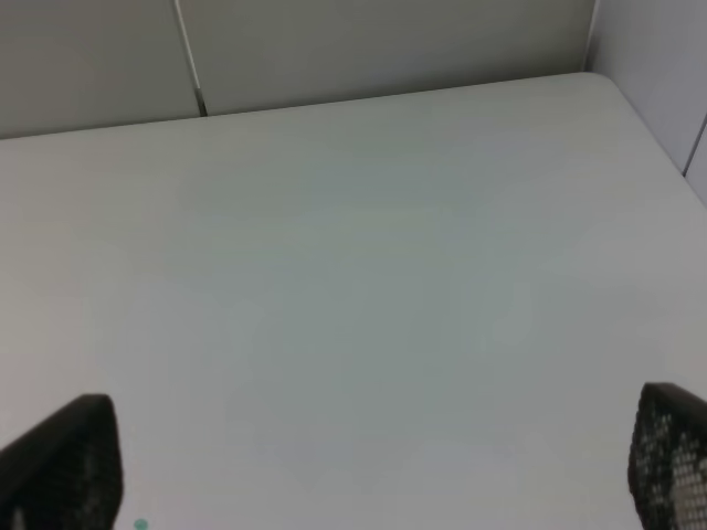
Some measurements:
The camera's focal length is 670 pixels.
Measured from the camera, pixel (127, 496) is 39.8 centimetres away.
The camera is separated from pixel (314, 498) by 39.3 centimetres.
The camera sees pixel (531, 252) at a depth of 51.9 centimetres.
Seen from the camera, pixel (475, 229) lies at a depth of 53.8 centimetres.
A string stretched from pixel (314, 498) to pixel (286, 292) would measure 16.1 centimetres.
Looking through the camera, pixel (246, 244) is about 53.7 centimetres away.
